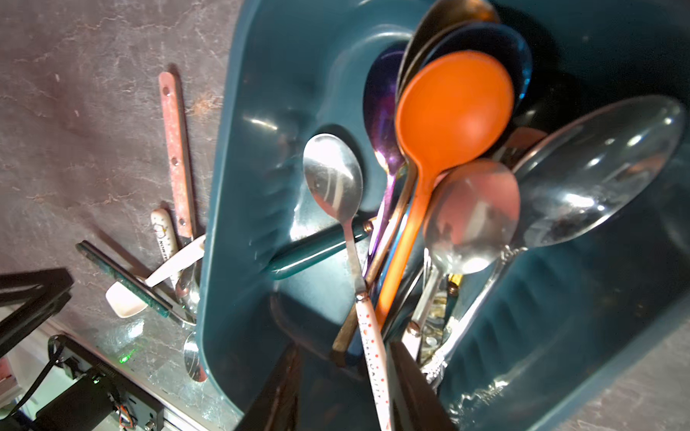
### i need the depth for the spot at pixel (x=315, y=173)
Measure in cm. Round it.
approximately 16 cm

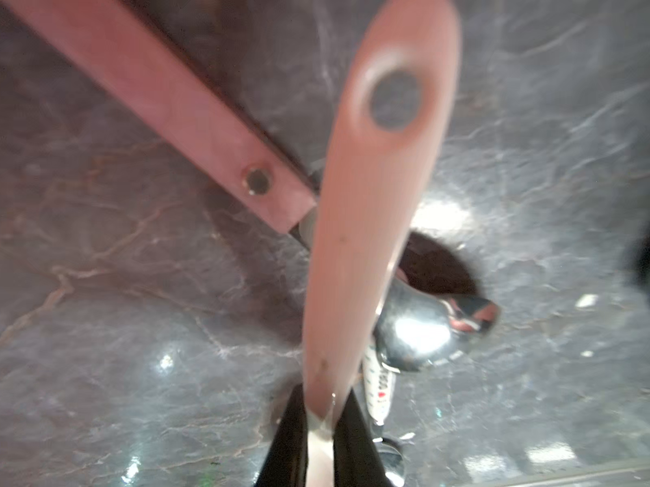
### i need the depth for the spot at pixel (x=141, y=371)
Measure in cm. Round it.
approximately 10 cm

